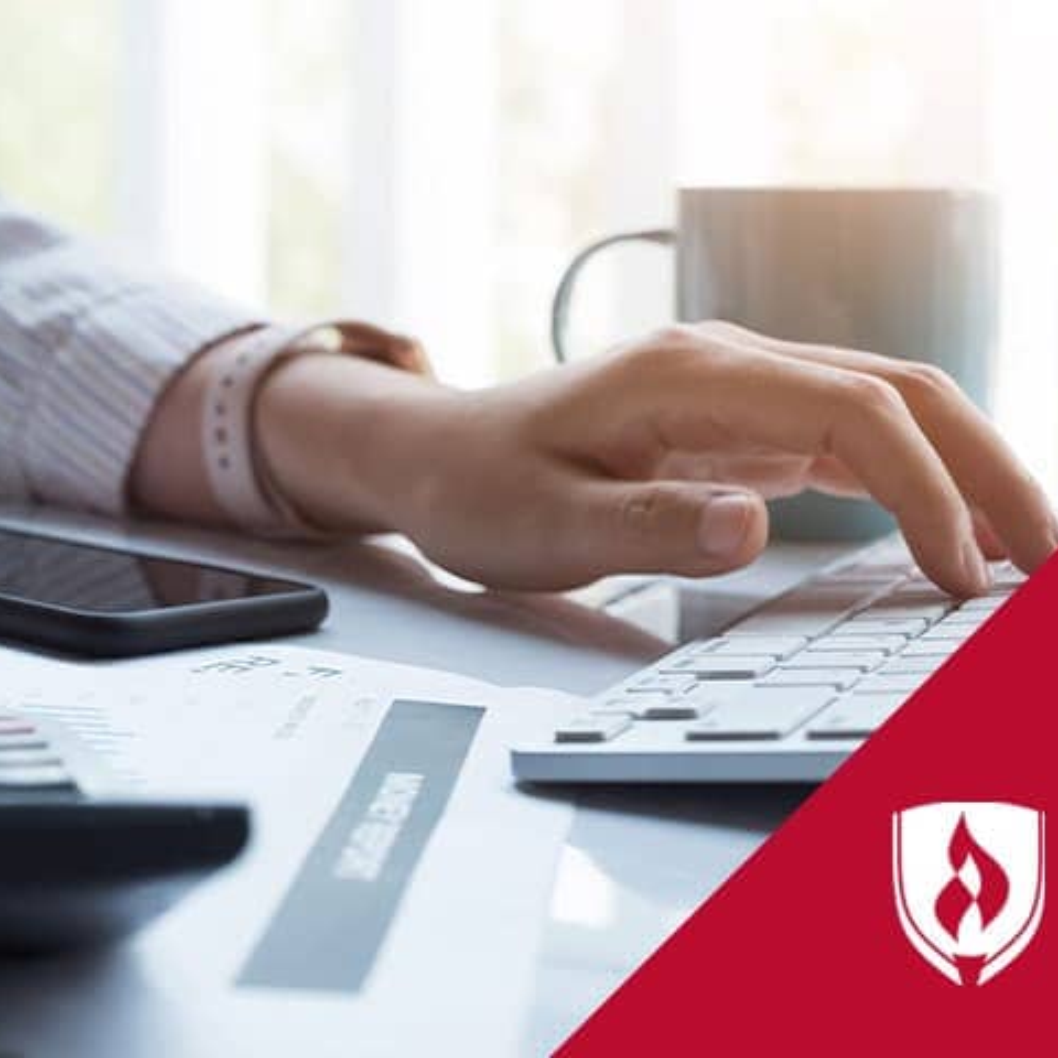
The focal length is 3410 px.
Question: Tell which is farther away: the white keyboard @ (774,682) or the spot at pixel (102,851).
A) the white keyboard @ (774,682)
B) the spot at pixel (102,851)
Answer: A

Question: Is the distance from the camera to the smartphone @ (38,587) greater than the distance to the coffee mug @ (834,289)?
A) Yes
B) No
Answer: B

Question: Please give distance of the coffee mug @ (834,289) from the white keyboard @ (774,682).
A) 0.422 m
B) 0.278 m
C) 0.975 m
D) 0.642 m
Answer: B

